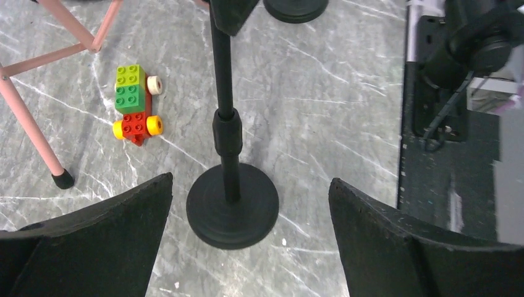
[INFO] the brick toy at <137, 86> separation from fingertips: 28.4 cm
